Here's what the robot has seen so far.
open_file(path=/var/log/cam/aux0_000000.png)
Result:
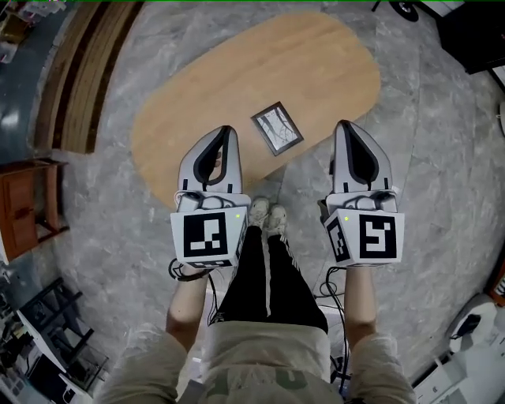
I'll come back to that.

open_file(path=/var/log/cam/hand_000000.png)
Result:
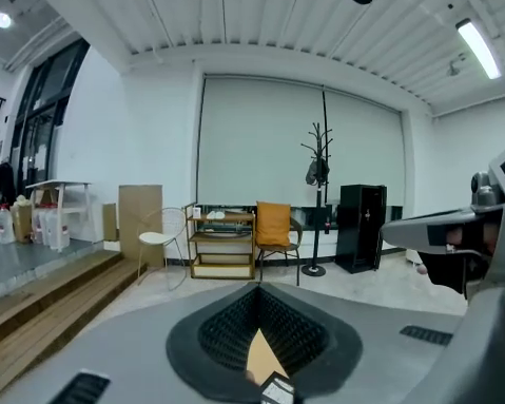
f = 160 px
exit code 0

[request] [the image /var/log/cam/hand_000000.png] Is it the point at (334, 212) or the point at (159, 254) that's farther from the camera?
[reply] the point at (334, 212)
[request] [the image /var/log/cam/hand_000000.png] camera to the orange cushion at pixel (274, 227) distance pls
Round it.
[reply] 1.7 m
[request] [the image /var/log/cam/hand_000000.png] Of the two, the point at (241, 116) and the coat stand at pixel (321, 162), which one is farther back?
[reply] the point at (241, 116)
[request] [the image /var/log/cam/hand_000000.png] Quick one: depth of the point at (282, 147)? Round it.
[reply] 2.0 m
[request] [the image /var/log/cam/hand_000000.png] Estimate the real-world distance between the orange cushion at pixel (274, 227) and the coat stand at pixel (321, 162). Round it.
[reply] 0.9 m
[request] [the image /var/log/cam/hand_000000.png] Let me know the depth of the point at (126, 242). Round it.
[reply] 1.7 m
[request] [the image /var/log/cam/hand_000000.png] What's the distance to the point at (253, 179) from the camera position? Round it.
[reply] 2.0 m
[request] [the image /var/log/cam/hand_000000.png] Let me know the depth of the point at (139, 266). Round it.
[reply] 1.5 m
